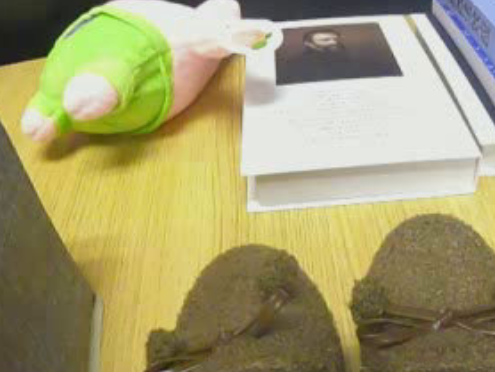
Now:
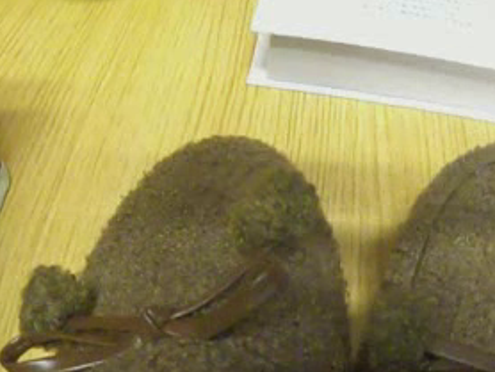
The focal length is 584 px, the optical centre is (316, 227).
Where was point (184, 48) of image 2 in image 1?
[198, 194]
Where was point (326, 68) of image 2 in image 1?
[297, 188]
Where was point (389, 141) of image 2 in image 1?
[351, 228]
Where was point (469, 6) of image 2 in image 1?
[386, 119]
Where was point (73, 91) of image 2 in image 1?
[130, 240]
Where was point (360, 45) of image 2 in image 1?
[314, 168]
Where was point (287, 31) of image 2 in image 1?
[265, 171]
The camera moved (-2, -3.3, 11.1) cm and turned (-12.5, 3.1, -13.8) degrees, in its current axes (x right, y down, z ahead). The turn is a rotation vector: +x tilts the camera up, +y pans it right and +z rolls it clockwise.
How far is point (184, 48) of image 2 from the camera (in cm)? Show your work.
In image 1: (198, 194)
Lens distortion: too large to triangulate
Estimated depth ≈ 27.1 cm
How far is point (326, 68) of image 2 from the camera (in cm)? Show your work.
In image 1: (297, 188)
Lens distortion: too large to triangulate
Estimated depth ≈ 25.3 cm
